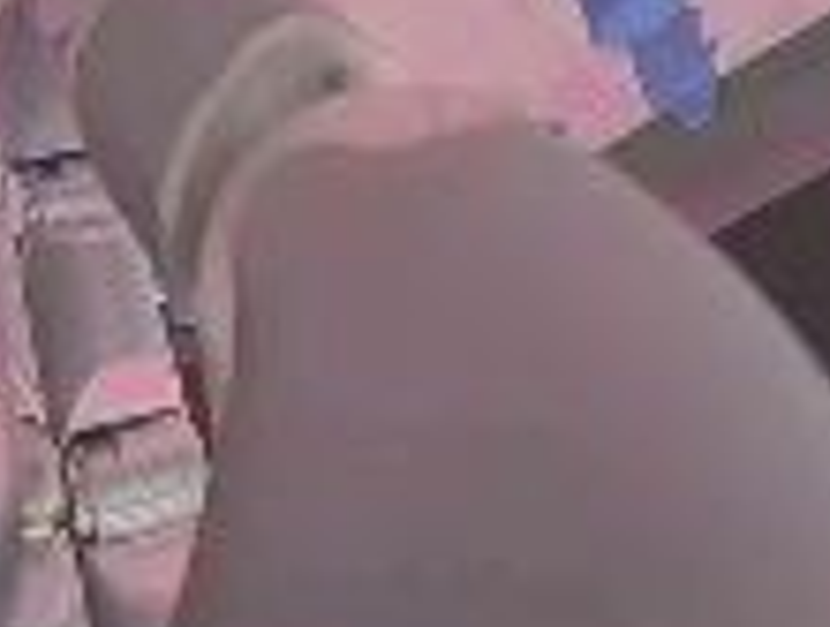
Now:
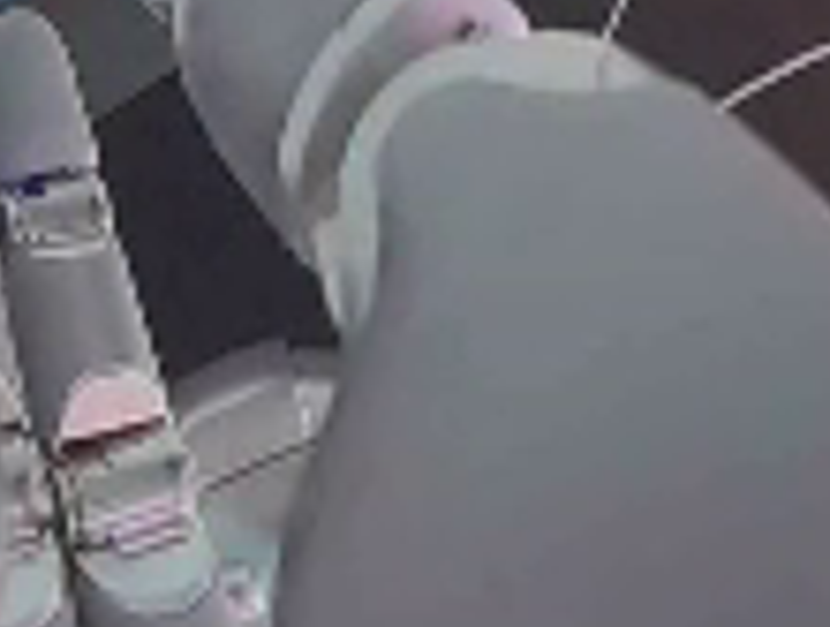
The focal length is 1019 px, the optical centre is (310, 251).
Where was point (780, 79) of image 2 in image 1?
out of view
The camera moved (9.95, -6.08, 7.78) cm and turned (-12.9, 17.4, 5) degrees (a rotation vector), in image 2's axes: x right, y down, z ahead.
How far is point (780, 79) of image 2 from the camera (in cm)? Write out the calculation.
Same point in image 1: out of view, so can't triangulate
Depth ≈ 68.0 cm
